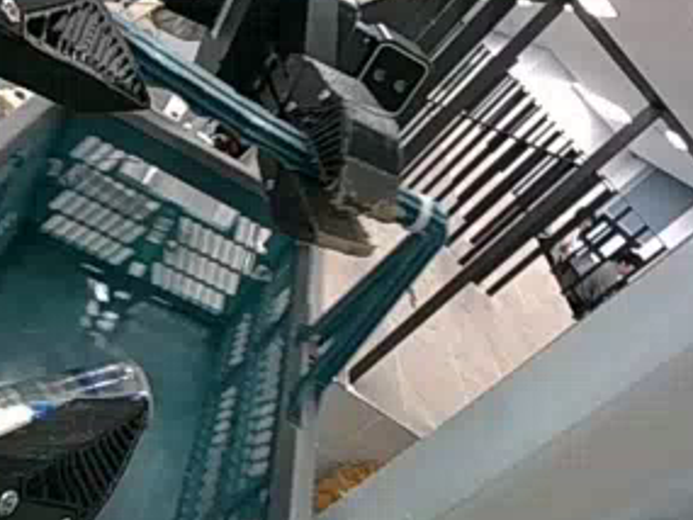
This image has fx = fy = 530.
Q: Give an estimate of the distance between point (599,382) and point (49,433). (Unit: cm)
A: roughly 17 centimeters
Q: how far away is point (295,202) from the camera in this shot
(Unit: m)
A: Roughly 0.21 meters from the viewpoint.
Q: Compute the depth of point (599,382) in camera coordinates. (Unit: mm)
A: Its depth is about 188 millimeters.
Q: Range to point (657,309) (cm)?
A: It's 19 centimeters away.
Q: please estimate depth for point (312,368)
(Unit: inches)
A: Roughly 11 inches from the viewpoint.
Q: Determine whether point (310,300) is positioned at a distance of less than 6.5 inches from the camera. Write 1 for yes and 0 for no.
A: 0
